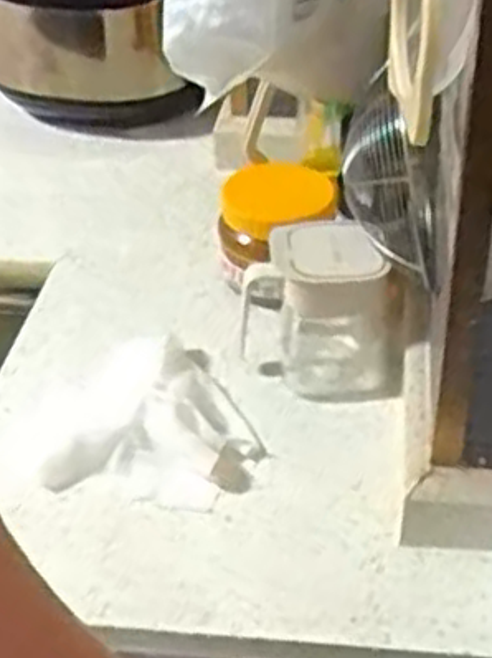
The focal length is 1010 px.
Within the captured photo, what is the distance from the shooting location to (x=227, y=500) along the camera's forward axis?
2.099ft

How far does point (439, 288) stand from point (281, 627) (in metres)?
0.222

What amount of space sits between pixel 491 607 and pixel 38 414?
326mm

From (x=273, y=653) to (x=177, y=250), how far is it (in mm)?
371

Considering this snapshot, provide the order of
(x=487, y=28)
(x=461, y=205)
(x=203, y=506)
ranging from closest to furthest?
1. (x=487, y=28)
2. (x=461, y=205)
3. (x=203, y=506)

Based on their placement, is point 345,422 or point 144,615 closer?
point 144,615

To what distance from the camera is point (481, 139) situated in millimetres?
470

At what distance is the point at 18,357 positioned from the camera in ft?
2.454

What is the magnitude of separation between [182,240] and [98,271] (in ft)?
0.242

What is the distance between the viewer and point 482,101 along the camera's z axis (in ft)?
1.498

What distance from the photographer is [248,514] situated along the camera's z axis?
2.074ft

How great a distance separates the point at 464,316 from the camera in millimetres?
537

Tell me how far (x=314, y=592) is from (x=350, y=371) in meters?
0.176

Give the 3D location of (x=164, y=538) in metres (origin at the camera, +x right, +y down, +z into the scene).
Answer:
(-0.048, 0.124, 0.621)

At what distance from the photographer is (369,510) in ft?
2.063

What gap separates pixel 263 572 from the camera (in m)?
0.595

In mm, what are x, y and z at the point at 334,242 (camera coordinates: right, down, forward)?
(60, -59, 674)

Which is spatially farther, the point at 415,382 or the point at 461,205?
the point at 415,382

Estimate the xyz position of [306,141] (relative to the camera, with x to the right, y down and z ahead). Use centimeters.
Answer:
(5.0, -15.4, 81.6)

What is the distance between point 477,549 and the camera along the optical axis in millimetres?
605

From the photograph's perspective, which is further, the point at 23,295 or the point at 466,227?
the point at 23,295

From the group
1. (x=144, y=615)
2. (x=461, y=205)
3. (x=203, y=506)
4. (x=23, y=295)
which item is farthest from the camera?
(x=23, y=295)

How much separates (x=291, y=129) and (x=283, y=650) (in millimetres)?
422
